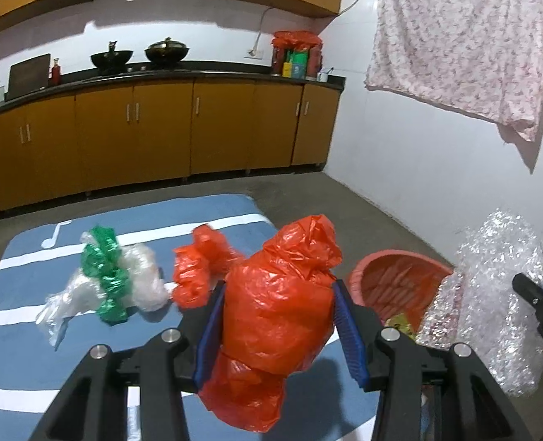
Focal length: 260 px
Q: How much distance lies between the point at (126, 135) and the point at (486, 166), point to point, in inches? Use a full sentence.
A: Measured in 3D, the distance from the point at (126, 135) to the point at (486, 166) is 81.9 inches.
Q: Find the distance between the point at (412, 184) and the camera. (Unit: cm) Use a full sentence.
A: The estimated depth of the point at (412, 184) from the camera is 146.1 centimetres.
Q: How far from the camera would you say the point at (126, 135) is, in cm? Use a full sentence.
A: In camera coordinates, the point at (126, 135) has a depth of 131.9 centimetres.
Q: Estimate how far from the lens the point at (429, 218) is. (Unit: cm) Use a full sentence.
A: The distance from the camera to the point at (429, 218) is 138.1 centimetres.
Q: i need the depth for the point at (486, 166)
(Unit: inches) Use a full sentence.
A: Along the camera's viewing axis, the point at (486, 166) is 38.3 inches out.
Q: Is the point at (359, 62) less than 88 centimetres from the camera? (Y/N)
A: N
